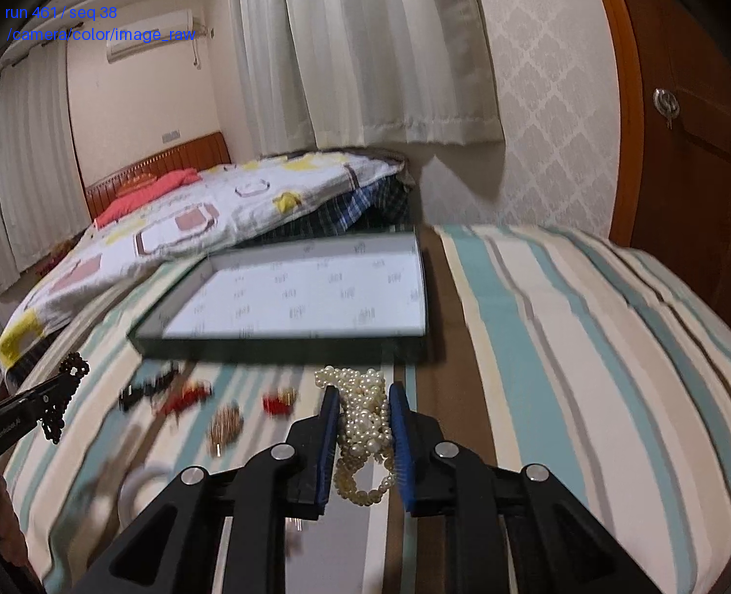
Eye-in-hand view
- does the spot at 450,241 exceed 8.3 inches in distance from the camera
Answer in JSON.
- {"result": true}
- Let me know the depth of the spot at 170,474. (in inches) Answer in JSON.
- {"result_in": 6.1}
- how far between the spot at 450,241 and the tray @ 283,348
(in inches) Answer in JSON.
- {"result_in": 11.0}
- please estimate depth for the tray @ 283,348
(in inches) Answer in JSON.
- {"result_in": 9.3}
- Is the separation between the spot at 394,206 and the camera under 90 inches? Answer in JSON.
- {"result": true}
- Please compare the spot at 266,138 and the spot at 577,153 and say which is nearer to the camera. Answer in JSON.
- {"result": "spot at 577,153"}
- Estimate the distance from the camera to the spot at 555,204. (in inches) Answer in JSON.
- {"result_in": 26.6}
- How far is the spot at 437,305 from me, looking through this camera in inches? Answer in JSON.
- {"result_in": 11.5}
